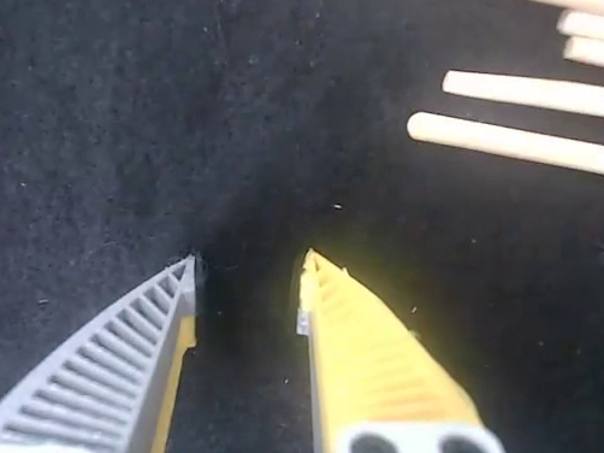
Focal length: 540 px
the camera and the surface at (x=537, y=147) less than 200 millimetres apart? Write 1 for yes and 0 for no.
1
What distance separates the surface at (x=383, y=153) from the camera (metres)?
roughly 0.096 metres
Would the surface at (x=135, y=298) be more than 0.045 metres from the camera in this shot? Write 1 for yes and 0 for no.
1
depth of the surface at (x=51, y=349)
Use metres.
roughly 0.104 metres
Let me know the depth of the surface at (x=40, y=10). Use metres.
roughly 0.089 metres
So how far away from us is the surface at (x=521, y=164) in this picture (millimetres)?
roughly 98 millimetres
